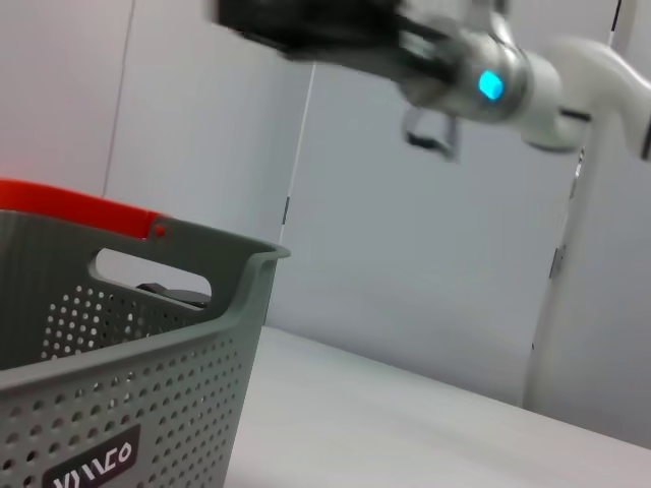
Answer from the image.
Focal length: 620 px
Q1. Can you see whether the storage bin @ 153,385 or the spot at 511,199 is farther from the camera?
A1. spot at 511,199

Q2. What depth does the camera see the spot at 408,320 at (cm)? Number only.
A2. 91.6

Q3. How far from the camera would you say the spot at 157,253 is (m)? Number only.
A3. 0.478

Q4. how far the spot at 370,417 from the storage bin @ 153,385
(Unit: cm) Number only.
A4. 42.9

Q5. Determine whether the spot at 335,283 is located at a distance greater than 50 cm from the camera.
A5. yes

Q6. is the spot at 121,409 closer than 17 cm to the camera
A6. no

